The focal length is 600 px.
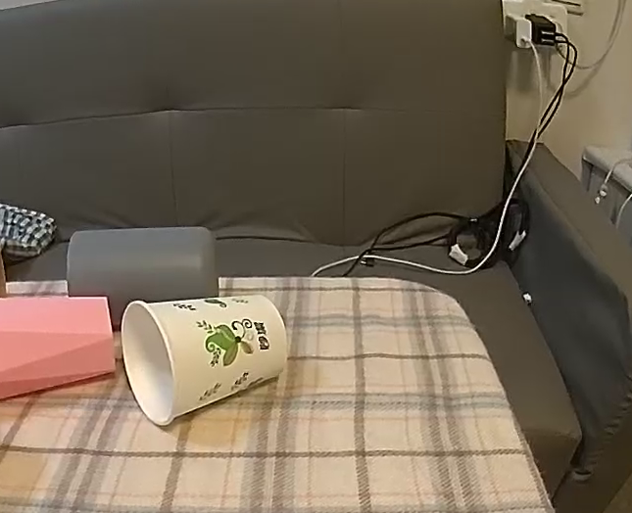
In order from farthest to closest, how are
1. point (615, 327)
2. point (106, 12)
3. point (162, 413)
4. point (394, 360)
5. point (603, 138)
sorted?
1. point (603, 138)
2. point (106, 12)
3. point (615, 327)
4. point (394, 360)
5. point (162, 413)

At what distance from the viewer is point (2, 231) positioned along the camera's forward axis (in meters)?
0.99

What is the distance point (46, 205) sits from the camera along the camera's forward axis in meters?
1.04

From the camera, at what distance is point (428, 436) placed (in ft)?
1.11

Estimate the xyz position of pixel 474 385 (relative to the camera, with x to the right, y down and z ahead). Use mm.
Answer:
(107, 80, 383)

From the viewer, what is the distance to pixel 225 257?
0.99 metres

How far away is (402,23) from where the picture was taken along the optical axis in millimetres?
969

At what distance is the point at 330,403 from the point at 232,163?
730mm

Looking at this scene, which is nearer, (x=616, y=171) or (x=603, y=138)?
(x=616, y=171)

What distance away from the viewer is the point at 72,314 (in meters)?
0.34

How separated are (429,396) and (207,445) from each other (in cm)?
14.3

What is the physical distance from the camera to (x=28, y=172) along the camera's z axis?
1.02 meters

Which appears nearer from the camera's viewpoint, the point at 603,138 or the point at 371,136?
the point at 371,136

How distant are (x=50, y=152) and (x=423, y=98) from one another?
2.180 ft

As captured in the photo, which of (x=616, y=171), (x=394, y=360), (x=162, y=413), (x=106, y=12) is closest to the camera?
(x=162, y=413)

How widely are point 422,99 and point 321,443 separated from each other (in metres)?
0.79

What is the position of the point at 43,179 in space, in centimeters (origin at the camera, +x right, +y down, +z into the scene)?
(-48.8, -15.3, 102.4)

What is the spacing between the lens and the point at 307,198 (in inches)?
41.13

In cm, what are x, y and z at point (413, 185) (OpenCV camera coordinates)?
(17.2, -12.4, 103.9)

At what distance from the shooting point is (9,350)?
0.32m

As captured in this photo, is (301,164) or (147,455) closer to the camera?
(147,455)

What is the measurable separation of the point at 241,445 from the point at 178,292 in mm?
123

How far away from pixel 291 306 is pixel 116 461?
0.20 meters
